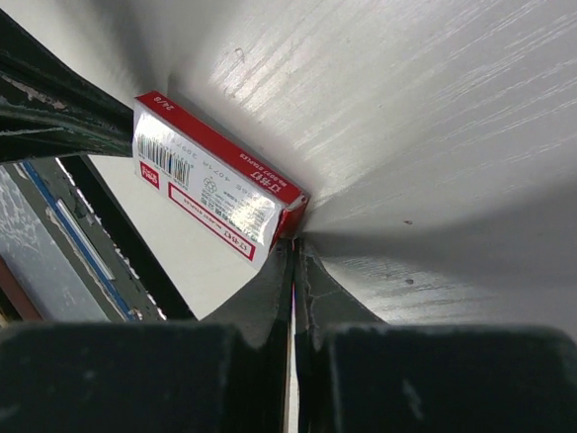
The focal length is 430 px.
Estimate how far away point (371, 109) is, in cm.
10.8
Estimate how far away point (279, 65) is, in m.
0.120
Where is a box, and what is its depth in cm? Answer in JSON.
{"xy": [227, 190], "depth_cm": 14.3}
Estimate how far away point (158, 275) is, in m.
0.282
